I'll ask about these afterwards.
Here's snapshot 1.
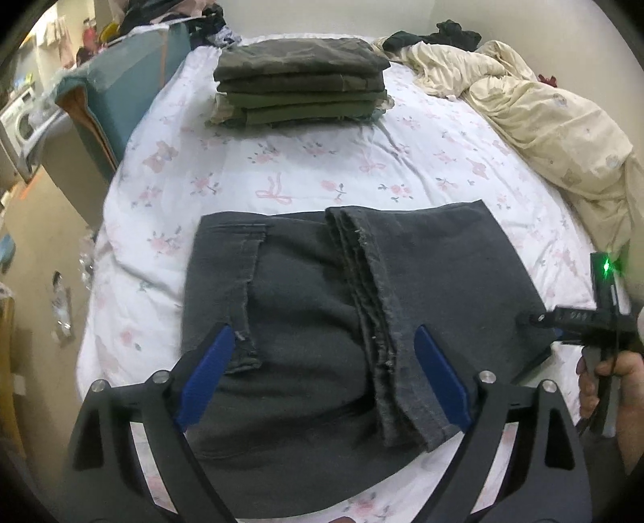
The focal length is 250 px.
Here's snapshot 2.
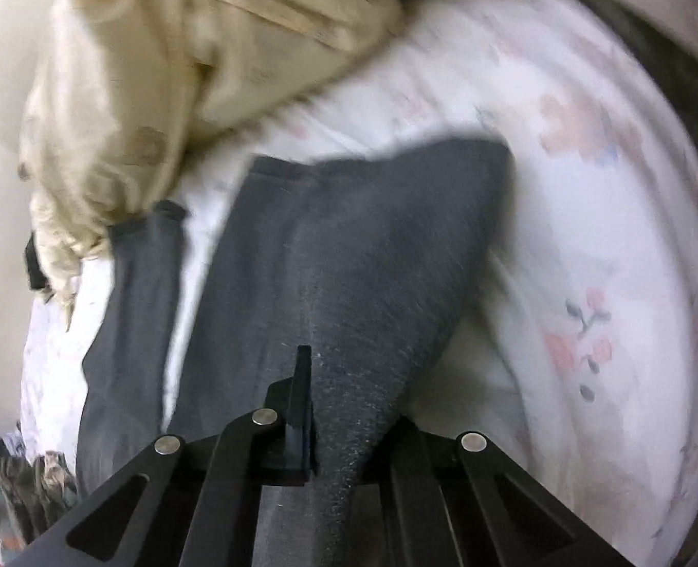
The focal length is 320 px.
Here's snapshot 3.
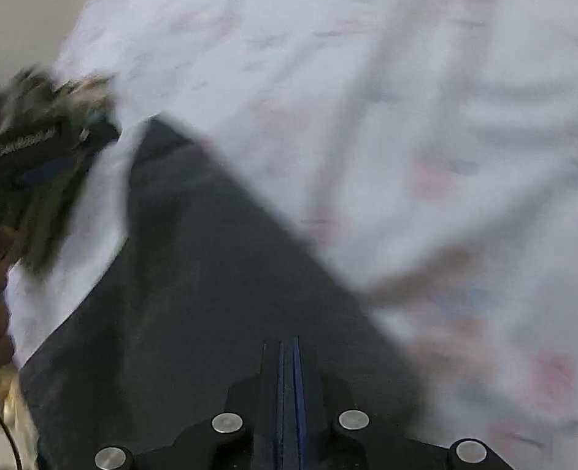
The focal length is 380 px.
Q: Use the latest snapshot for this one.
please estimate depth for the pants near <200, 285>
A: Somewhere near 8.3 inches.
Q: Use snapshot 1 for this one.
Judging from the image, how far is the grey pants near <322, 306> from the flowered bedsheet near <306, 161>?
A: Close to 10.4 inches.
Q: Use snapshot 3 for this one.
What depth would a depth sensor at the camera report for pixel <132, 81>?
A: Roughly 17.6 inches from the viewpoint.
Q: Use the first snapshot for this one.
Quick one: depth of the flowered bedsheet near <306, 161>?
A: It's roughly 14.5 inches from the lens.
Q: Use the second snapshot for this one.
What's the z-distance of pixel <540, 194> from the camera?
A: The depth is 5.4 inches.
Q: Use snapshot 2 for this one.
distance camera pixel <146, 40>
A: About 7.0 inches.
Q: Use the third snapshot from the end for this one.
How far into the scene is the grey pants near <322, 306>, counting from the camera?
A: It's 7.2 inches away.
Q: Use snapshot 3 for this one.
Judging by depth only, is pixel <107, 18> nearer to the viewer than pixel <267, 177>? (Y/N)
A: N
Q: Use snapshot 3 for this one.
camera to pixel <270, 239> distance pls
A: 7.9 inches, roughly.
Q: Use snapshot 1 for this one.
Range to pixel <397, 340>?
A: Its depth is about 6.7 inches.
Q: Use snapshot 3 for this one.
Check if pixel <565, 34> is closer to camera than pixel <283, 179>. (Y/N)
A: Y
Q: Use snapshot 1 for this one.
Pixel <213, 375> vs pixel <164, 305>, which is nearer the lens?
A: That would be pixel <213, 375>.
